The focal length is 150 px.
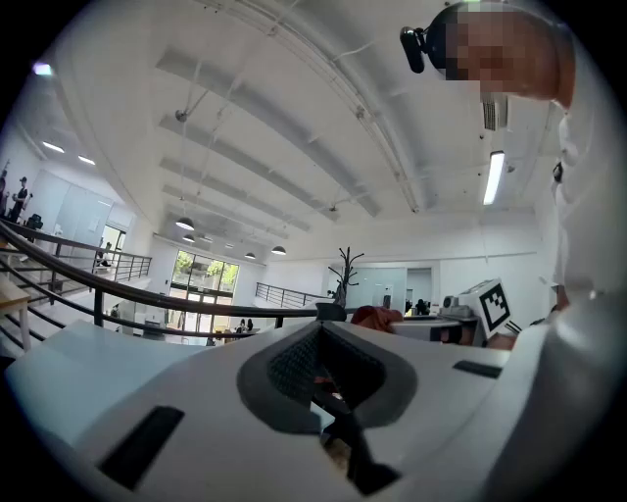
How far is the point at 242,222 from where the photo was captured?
5.64m

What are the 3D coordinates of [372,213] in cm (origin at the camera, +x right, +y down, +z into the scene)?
(167.6, -107.0, 414.5)

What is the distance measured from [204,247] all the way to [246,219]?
9.160 ft

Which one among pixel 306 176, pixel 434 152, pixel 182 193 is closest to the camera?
pixel 434 152

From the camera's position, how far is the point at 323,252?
17.900 feet

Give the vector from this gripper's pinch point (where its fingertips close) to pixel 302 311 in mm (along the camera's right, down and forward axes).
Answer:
(-153, 597, 1368)

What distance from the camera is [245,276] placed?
23.758ft

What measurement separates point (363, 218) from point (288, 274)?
4.00 meters

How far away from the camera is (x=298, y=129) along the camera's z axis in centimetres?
216.1

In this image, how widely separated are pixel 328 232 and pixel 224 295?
6.22 m

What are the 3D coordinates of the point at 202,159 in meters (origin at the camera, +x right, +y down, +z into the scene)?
(-2.956, -2.345, 2.923)

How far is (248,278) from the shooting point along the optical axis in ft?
23.99

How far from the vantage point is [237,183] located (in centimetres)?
395.3

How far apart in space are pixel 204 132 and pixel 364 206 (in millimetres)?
4292

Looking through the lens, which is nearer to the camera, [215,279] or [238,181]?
[238,181]

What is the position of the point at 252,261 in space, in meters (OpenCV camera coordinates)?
(-3.413, 0.640, 7.528)

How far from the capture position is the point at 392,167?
7.598 feet

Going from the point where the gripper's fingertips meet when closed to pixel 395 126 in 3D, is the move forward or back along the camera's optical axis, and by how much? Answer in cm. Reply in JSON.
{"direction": "forward", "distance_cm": 150.2}

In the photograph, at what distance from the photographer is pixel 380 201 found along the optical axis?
373.9cm

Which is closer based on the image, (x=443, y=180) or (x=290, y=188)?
(x=443, y=180)

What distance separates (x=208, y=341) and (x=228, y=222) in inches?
203.48

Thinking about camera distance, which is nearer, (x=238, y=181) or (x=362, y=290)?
(x=238, y=181)

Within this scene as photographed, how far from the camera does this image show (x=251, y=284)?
24.213 feet

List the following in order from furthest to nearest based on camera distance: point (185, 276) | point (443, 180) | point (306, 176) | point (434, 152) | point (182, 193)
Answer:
point (185, 276) → point (182, 193) → point (306, 176) → point (443, 180) → point (434, 152)

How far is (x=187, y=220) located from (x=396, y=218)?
5807mm

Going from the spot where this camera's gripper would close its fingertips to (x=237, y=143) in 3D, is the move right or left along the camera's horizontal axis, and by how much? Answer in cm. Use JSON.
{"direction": "left", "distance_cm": 172.3}

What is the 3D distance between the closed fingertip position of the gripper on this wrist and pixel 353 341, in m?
0.04
